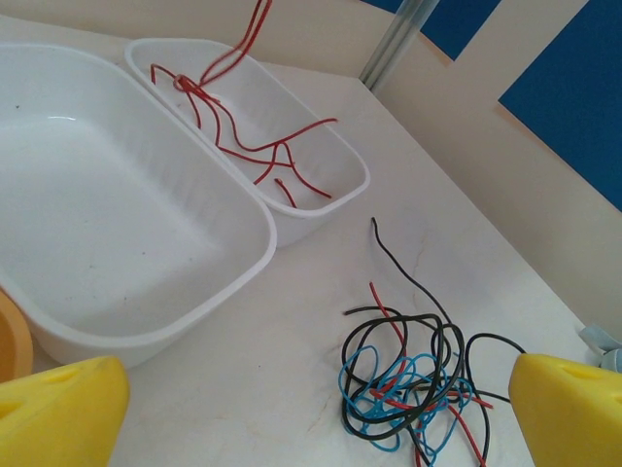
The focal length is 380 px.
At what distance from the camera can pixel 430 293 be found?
0.423 meters

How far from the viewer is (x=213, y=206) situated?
1.008 feet

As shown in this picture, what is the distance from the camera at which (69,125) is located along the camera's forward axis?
1.067 ft

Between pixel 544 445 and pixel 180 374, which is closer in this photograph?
pixel 544 445

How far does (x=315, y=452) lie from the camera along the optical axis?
0.252 metres

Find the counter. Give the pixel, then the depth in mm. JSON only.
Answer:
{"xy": [292, 370], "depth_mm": 283}

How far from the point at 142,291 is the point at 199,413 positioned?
91 millimetres

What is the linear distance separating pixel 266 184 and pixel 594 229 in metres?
0.511

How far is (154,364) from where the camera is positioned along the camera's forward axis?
24.0cm

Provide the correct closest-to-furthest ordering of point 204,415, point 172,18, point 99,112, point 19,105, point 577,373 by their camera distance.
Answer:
point 577,373 → point 204,415 → point 19,105 → point 99,112 → point 172,18

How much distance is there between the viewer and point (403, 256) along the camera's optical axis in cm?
44.4

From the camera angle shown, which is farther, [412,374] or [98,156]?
[98,156]

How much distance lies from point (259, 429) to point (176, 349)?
7.5 cm

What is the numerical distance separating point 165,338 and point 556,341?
0.491 m

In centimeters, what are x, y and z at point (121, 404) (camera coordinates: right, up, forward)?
(-4.6, -4.2, 9.3)

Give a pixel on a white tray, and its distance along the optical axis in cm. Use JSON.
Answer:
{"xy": [326, 209], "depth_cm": 32.3}

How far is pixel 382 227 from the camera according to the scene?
0.462 metres

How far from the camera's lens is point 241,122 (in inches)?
18.08

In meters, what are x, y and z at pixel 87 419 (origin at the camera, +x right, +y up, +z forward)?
(-0.047, -0.039, 0.080)
